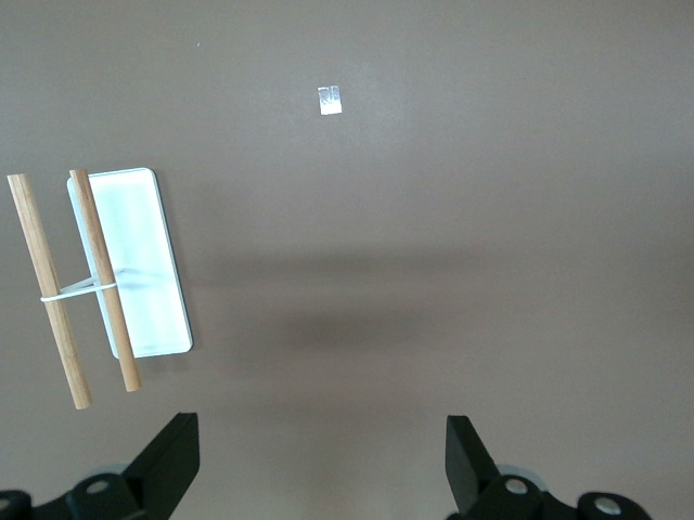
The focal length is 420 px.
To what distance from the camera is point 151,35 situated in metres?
0.474

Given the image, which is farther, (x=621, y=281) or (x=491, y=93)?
(x=621, y=281)

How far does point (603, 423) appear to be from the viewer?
22.92 inches

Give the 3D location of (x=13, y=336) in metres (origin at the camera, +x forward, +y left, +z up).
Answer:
(0.556, 0.450, -0.096)

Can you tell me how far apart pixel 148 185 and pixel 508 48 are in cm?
45.2

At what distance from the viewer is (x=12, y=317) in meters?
0.550

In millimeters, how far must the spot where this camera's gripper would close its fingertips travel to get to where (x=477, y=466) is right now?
67

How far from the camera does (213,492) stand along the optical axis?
613 millimetres

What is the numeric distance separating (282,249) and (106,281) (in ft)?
0.644

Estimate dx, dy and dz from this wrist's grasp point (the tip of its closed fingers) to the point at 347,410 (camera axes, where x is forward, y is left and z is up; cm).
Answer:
(41.6, -0.6, -13.9)

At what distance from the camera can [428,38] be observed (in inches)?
18.61

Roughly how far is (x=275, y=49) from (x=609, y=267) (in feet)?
1.599

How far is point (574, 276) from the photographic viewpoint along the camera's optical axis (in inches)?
21.05

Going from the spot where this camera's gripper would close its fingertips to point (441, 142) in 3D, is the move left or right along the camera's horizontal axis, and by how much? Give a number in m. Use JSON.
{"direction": "right", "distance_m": 0.119}

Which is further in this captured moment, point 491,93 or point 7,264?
point 7,264

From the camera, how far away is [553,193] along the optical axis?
1.677ft

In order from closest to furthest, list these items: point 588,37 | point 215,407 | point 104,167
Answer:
point 588,37 → point 104,167 → point 215,407

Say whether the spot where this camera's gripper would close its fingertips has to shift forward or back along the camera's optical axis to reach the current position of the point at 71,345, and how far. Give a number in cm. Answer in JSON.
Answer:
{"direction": "forward", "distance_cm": 25.5}

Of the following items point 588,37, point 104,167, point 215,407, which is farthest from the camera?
point 215,407

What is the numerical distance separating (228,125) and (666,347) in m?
0.633

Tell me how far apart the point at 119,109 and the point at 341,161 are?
0.880 feet

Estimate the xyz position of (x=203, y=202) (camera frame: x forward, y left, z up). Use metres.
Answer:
(0.516, 0.181, 0.077)

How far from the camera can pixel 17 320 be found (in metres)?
0.551

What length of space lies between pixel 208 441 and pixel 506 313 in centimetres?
44.9

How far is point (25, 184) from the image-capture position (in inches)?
15.13

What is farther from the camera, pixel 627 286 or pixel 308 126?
pixel 627 286

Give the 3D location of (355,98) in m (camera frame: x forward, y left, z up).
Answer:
(0.488, -0.005, 0.194)
